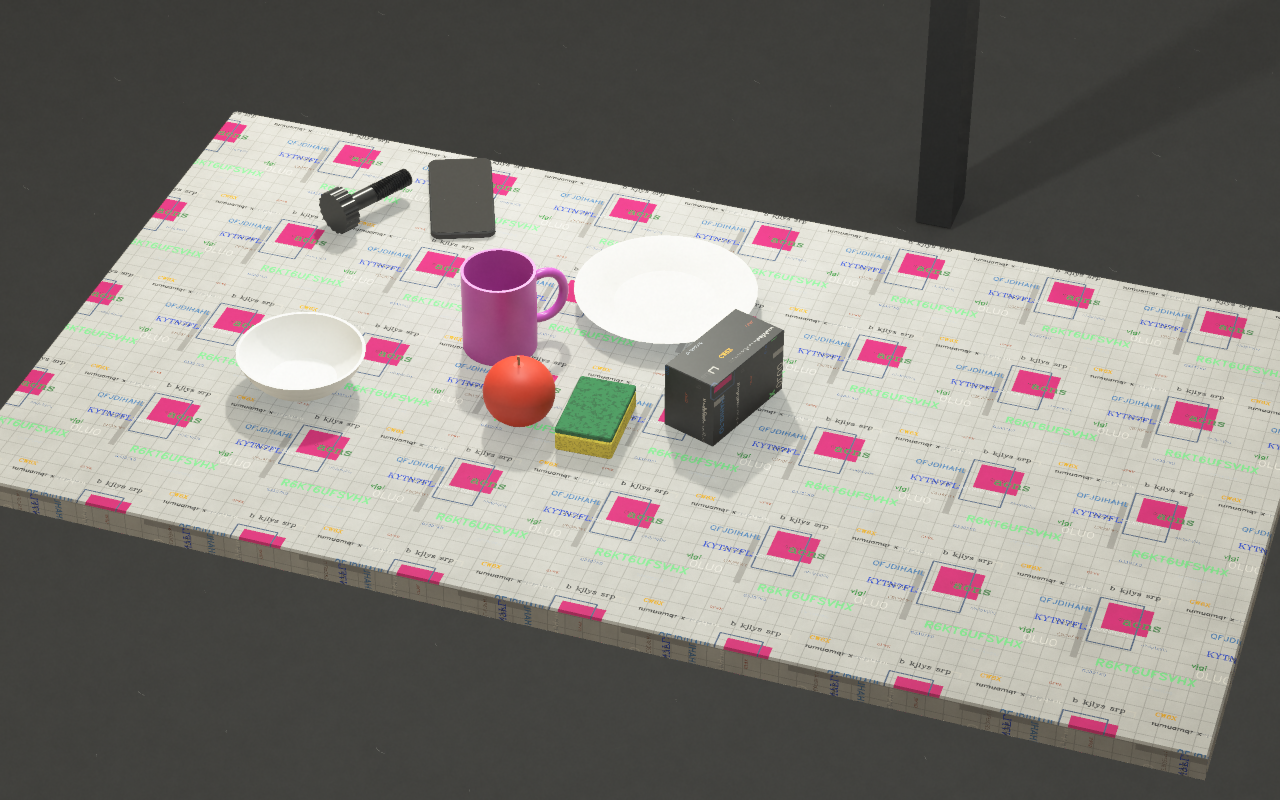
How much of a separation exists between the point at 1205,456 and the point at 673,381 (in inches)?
20.73

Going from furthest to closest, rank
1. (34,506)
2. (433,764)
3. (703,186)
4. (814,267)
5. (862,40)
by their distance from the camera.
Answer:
(862,40) → (703,186) → (433,764) → (814,267) → (34,506)

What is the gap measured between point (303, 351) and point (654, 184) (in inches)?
75.69

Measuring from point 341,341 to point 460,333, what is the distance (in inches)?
5.04

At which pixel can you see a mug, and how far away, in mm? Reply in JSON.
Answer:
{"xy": [503, 304], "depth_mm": 3329}

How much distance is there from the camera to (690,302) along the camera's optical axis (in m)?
3.458

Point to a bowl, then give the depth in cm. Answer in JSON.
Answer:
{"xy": [301, 355], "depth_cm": 337.9}

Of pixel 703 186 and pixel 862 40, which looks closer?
pixel 703 186

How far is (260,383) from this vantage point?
3.287 metres

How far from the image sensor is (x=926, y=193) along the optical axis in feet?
16.812

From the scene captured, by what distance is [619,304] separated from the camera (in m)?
3.454

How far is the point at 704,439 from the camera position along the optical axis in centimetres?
327.7

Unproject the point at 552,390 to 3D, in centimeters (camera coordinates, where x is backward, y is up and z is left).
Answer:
(-327.7, 0.9, 8.6)

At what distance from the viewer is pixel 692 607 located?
10.133 ft

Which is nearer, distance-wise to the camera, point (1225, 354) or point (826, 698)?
point (1225, 354)

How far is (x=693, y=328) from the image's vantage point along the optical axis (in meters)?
3.421

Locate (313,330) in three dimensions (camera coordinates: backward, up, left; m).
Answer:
(-3.381, 0.070, 0.331)

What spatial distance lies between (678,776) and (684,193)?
1297mm

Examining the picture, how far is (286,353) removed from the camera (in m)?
3.377
